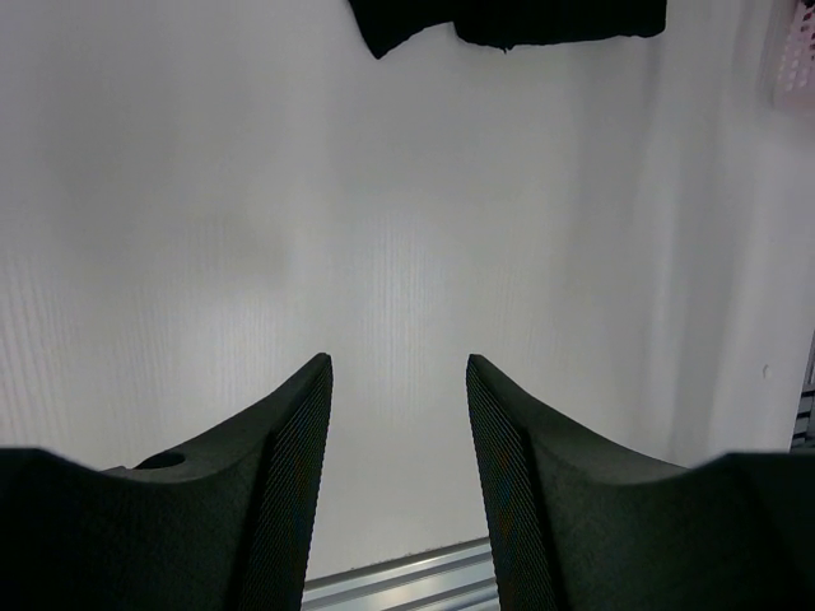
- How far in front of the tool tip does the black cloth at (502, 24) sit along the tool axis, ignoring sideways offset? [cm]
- ~30.0 centimeters
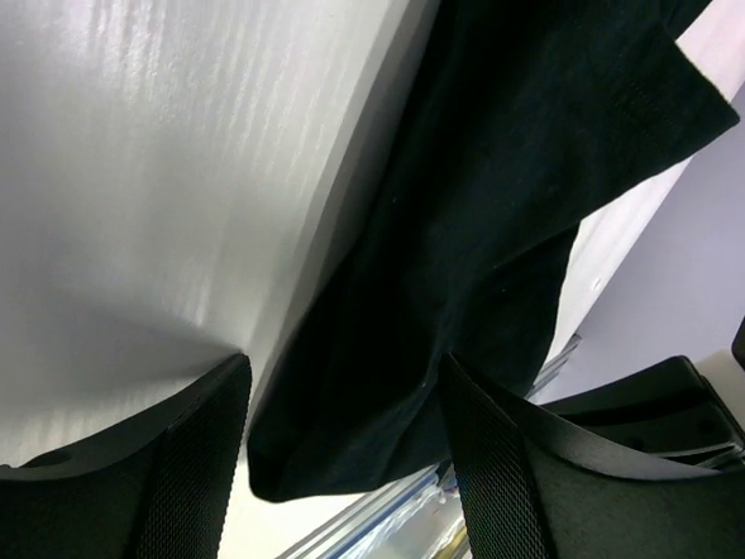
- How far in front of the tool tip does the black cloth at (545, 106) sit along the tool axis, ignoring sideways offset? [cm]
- ~5.5 centimeters
